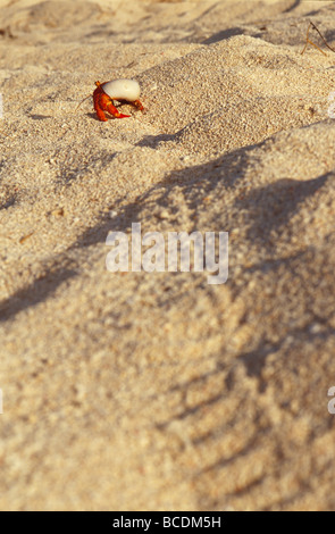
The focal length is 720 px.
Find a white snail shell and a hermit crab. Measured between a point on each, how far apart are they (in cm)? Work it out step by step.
White snail shell: pixel (123, 90), depth ≈ 57.1 cm
Hermit crab: pixel (117, 94), depth ≈ 57.2 cm
Gap in the image plane ≈ 0.6 cm
Depth gap = 57.2 - 57.1 = 0.1 cm
Total distance = √(gap in the image plane² + depth gap²) = √(0.6² + 0.1²) = 0.6 cm
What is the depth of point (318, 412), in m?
0.355
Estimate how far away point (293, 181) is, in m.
0.435
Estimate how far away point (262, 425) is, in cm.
35.4
